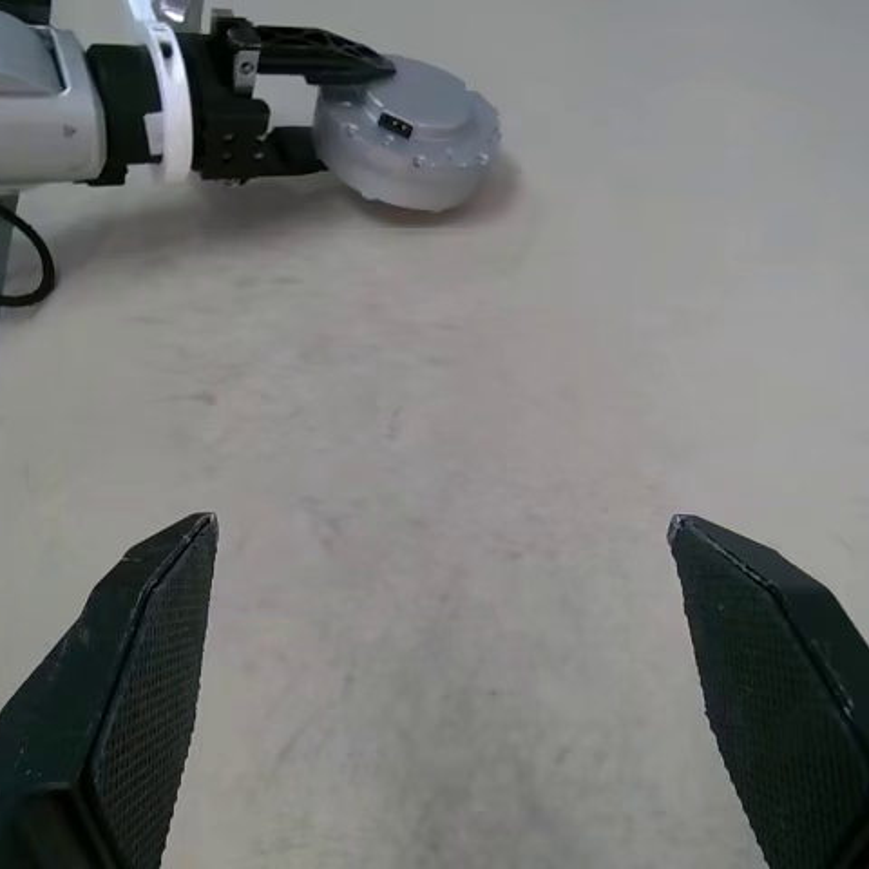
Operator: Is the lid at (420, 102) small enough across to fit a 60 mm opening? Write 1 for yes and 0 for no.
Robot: 0
